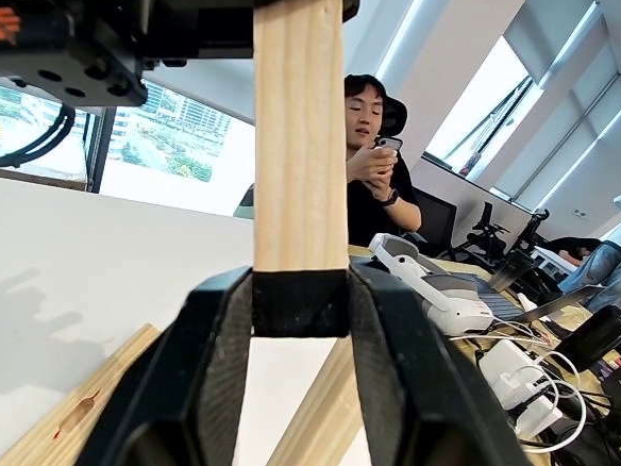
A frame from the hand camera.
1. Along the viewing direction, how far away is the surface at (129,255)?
44.2 cm.
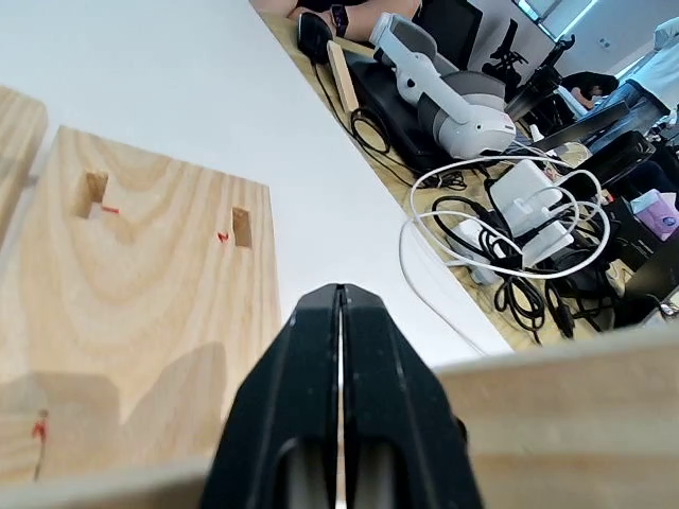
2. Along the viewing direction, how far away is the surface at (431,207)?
40.6 cm.
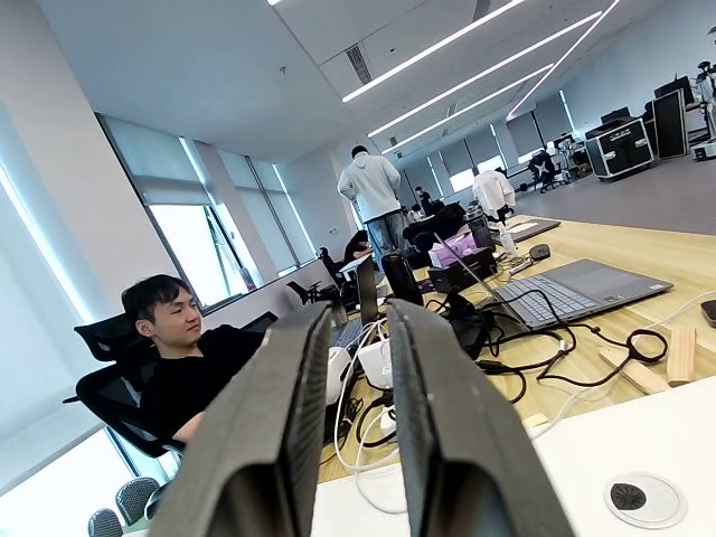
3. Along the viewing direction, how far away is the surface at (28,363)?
138.5 cm.
